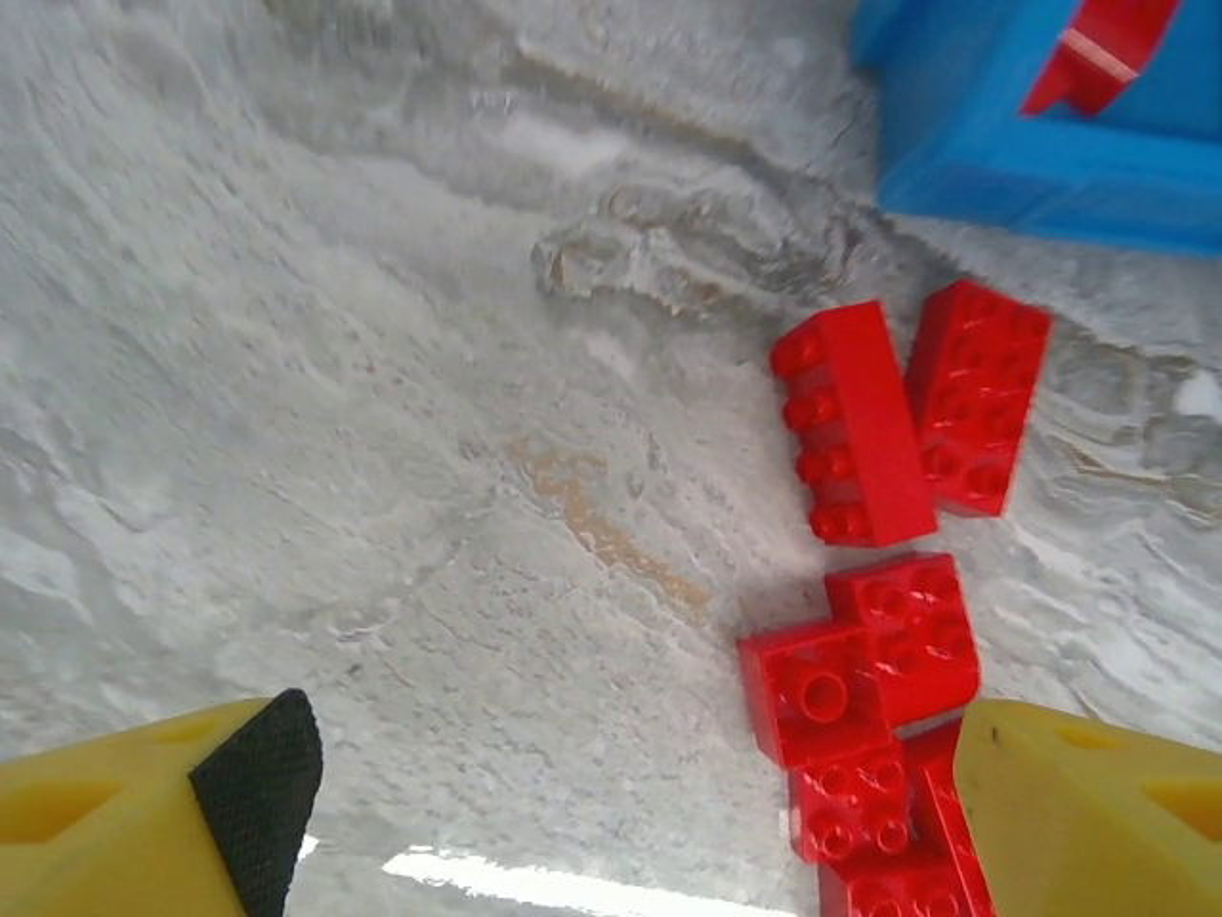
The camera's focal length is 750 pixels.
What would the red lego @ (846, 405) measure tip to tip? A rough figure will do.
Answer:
6 centimetres.
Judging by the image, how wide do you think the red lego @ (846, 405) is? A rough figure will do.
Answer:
3 centimetres.
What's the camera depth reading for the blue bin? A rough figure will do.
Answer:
19 centimetres.
